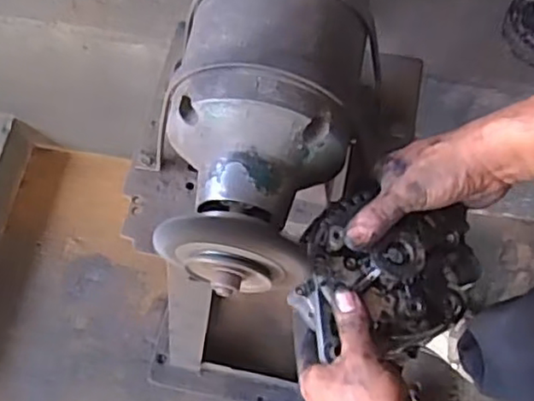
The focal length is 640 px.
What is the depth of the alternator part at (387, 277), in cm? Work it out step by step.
Endpoints: (295, 289), (474, 288)
Real size ≈ 14.8 cm
Size in the image = √((474 - 295)² + (289 - 288)²) = 179 px
Distance = focal length × real size / size in the image = 640 × 14.8 / 179 = 52.9 cm
